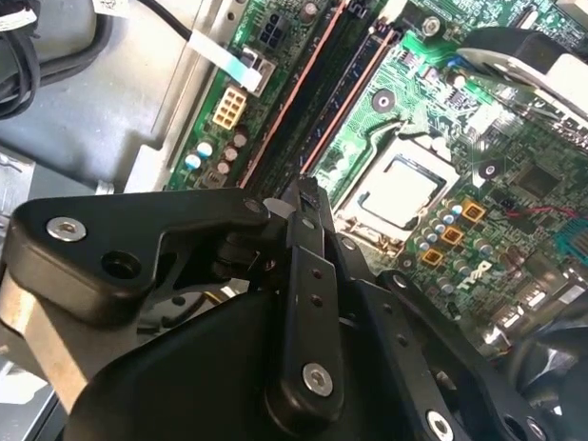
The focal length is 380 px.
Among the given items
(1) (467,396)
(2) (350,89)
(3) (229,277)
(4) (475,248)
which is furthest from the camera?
(4) (475,248)

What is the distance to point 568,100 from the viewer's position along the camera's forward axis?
12.4cm

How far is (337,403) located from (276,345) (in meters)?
0.01

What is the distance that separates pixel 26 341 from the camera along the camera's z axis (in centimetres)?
6.8

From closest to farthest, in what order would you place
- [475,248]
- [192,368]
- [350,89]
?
[192,368], [350,89], [475,248]

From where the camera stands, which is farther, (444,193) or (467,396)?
(444,193)

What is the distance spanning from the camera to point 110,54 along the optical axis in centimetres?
19.6

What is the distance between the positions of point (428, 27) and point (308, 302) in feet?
0.51

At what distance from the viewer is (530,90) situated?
12.6 centimetres

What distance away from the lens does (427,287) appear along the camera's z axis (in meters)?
0.25

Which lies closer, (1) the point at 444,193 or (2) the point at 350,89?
(2) the point at 350,89

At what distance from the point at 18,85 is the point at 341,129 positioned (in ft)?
0.53

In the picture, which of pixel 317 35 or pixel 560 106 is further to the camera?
pixel 317 35

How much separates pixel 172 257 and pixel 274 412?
0.152 feet

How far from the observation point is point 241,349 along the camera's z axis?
71 mm

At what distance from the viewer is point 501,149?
0.677 ft

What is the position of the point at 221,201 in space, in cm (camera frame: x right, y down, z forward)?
(-2.0, -0.5, 10.6)

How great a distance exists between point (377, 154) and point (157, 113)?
0.412ft

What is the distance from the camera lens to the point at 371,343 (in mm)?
81

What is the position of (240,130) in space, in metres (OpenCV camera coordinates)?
(-0.027, -0.046, 0.192)

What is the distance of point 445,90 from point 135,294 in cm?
18.1

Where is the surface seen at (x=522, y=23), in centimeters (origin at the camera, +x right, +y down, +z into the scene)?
(10.7, -9.2, 17.4)

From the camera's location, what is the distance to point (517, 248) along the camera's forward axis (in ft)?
0.78
